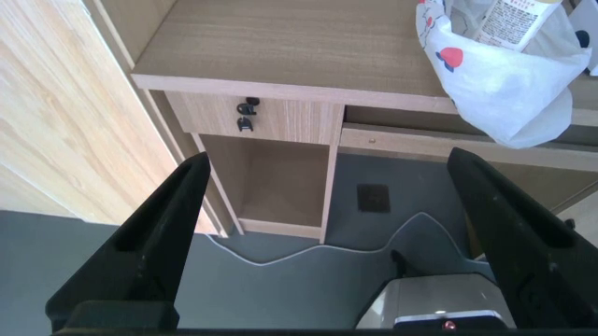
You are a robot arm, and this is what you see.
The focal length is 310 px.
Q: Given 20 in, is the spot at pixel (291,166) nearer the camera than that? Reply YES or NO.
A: NO
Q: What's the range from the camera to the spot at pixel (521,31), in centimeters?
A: Depth: 36 cm.
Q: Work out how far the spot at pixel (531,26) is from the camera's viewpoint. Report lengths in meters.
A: It's roughly 0.35 m from the lens.
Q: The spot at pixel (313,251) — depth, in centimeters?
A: Estimated at 103 cm.
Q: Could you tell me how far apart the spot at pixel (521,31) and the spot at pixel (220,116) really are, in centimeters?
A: roughly 44 cm
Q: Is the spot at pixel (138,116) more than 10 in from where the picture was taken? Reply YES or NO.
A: YES
